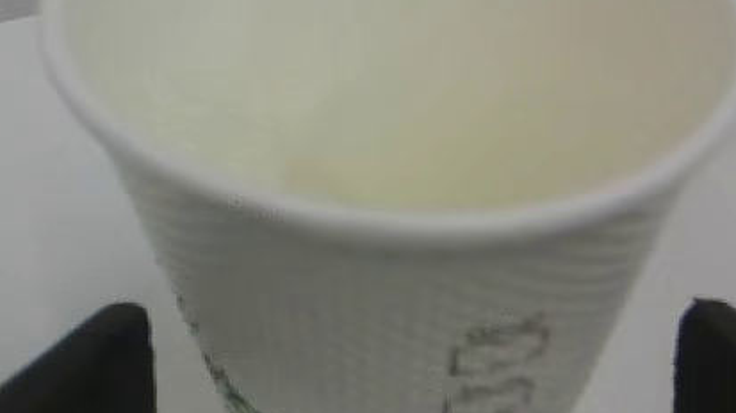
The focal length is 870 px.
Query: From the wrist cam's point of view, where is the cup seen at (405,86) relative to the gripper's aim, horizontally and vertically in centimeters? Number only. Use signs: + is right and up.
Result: [-0.2, +2.2]
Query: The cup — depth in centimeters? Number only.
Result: 16.8
